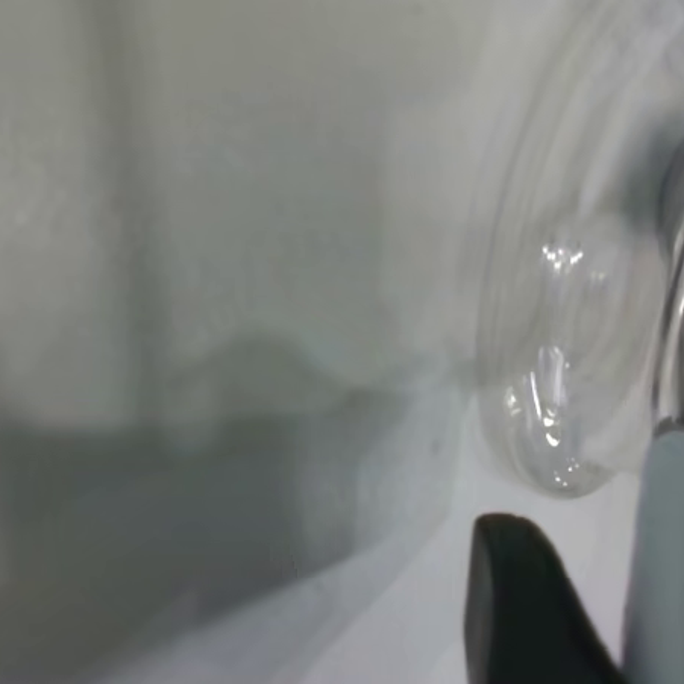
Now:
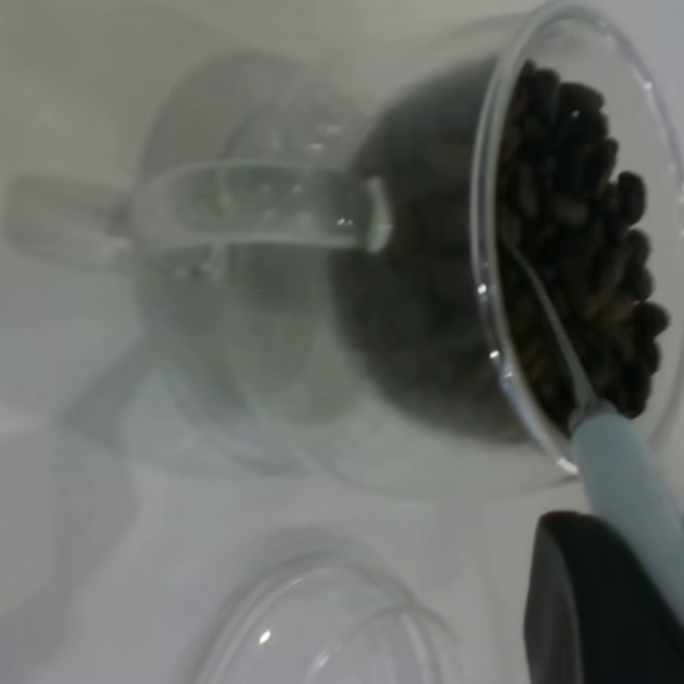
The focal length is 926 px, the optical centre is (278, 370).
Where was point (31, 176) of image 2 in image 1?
out of view
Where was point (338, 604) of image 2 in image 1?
[661, 53]
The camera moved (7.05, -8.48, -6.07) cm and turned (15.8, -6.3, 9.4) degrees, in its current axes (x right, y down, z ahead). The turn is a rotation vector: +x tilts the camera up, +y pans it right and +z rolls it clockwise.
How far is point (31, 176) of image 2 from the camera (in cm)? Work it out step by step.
In image 1: out of view, so can't triangulate
Depth ~ 18.6 cm
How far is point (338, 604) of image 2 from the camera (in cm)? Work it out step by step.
In image 1: (661, 53)
Lens distortion: small
With the camera's turn undone = (661, 53) rotated by (-15.8, 6.3, -9.4) degrees = (721, 246)
Shift in x = 721 - 338 = 383 px
Pixels from centre = 721 - 278 = 443 px
Depth = (focal length * move right - pixels from centre * move ahead) / shift = (926 * 7.05 - 443 * (-6.07)) / 383 = (6528.3 - (-2689.01)) / 383 = 9217.31 / 383 = 24.1 cm
